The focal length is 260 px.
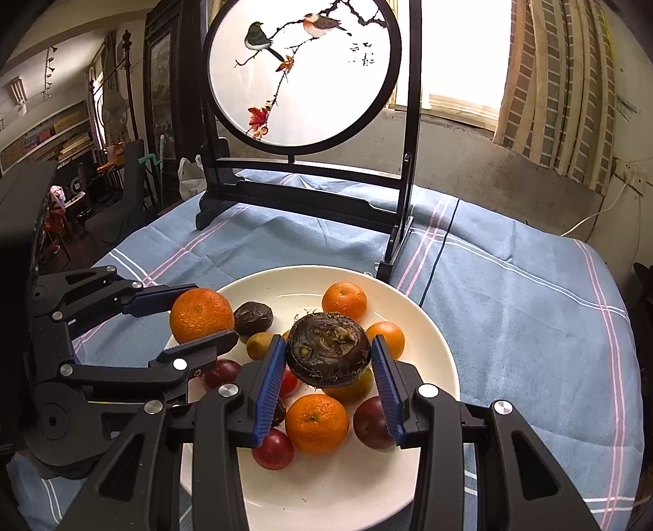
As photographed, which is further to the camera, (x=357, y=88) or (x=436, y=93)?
(x=436, y=93)

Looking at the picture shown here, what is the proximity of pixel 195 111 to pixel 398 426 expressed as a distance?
165.6 cm

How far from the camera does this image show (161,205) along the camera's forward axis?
153.0 centimetres

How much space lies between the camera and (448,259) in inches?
13.52

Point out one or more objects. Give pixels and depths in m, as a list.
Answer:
- blue cloth (517, 284): 0.296 m

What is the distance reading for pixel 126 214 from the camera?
1443 millimetres

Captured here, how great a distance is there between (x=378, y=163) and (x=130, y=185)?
70.20 inches

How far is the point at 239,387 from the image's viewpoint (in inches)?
2.97

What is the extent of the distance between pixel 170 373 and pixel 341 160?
111.3 centimetres

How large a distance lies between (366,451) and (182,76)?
1.67 metres

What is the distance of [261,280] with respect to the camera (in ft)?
0.90

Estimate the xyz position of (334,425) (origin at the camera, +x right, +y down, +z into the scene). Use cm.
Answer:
(0.5, 10.5, 14.7)

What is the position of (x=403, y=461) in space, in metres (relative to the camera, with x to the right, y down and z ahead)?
(0.056, 0.141, 0.141)

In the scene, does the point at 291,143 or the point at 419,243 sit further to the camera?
the point at 419,243

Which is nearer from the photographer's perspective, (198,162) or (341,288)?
(341,288)

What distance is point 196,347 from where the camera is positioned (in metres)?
0.12

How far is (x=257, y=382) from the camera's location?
8.1 centimetres

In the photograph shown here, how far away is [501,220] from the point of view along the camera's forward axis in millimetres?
424
